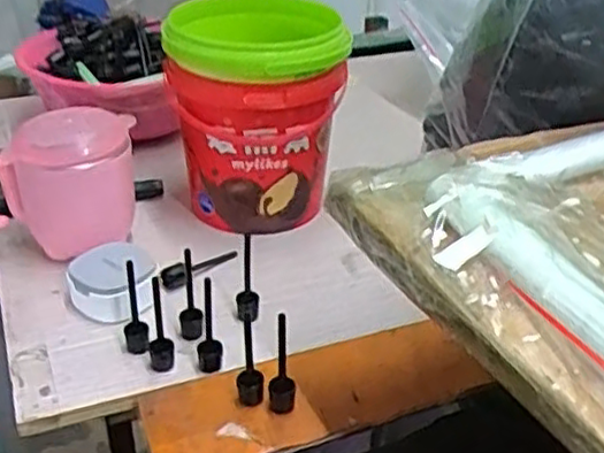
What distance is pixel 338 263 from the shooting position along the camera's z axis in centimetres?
56.9

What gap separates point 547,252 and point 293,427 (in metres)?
0.183

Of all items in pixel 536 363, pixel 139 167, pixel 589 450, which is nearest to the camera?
pixel 589 450

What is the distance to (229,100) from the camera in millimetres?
532

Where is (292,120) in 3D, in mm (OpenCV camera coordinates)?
(-6, -75, 545)

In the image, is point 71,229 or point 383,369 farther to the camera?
point 71,229

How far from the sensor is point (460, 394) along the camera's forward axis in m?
0.439

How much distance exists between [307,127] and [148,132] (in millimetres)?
210

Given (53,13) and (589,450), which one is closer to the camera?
(589,450)

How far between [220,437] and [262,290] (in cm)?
12.5

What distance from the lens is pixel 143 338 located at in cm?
48.1

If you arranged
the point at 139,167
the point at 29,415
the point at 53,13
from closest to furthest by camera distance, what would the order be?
the point at 29,415, the point at 139,167, the point at 53,13

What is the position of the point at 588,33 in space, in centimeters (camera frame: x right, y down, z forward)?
(16.8, -11.3, 45.0)

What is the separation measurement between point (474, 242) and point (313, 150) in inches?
10.52

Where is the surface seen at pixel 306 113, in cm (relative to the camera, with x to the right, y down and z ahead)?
(0.3, -8.0, 54.7)

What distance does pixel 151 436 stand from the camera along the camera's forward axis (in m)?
0.423

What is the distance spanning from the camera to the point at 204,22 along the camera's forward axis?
0.597 meters

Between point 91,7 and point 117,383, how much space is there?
20.21 inches

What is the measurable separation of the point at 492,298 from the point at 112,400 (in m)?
0.243

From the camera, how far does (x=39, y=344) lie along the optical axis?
48.6 cm

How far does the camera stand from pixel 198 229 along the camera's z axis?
604 mm

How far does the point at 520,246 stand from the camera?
12.31 inches

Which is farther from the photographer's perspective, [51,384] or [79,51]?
[79,51]
